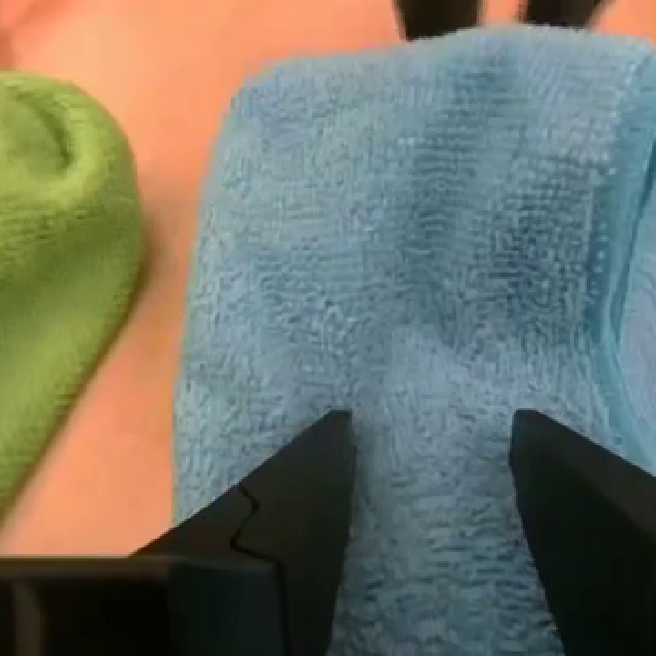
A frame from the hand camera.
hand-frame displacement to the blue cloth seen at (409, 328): 0.6cm left; 1.6cm up; 1.1cm forward
